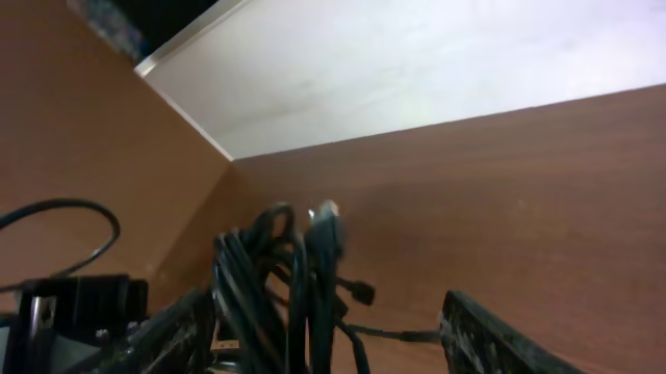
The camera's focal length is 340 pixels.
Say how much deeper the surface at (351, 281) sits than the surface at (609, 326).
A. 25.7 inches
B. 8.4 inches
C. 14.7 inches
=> B
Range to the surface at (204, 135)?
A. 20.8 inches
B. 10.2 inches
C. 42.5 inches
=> C
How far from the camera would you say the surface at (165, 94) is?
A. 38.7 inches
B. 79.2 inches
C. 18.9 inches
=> A
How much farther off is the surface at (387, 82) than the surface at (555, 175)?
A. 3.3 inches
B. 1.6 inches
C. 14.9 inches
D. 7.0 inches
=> D
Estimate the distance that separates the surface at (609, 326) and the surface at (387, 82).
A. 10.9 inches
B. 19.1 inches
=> B
